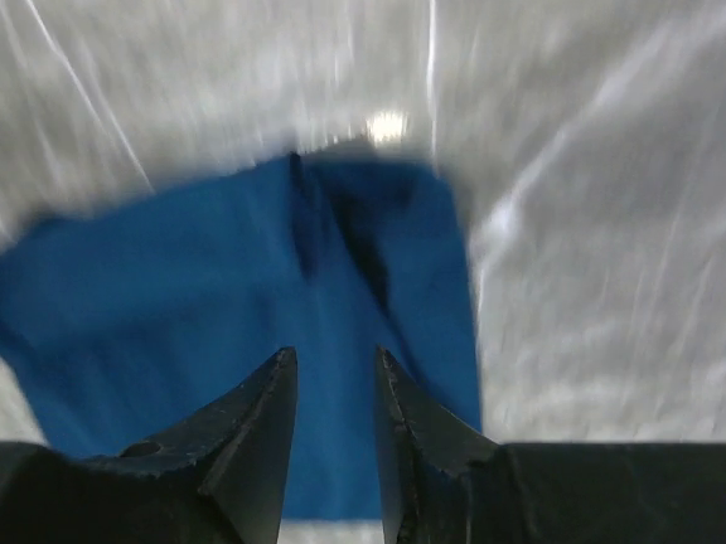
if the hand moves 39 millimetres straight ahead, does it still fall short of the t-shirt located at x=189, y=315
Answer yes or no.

Yes.

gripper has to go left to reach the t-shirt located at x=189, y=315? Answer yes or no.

Yes.

